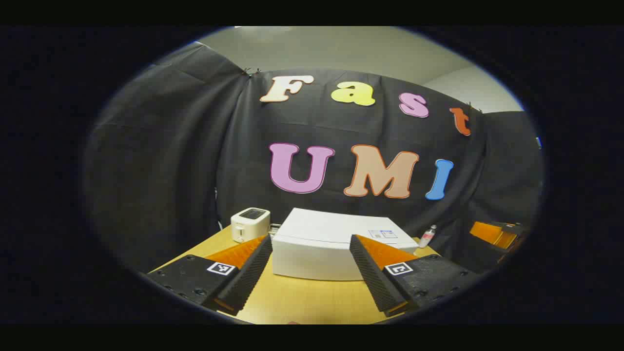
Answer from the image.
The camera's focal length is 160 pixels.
Who's closer to the camera, pixel 312,260 or pixel 358,89?

pixel 312,260

Distance from pixel 393,257 to pixel 358,89? Use centimetres. Just the number.

86.5

Which one is deeper in the image, pixel 393,257 or pixel 443,200?

pixel 443,200

how far is it pixel 443,200 to pixel 305,108
Use centimetres. Just the number.

90.7

How far back from the lens is pixel 305,108? Use centimetres. Just the number.

72.4

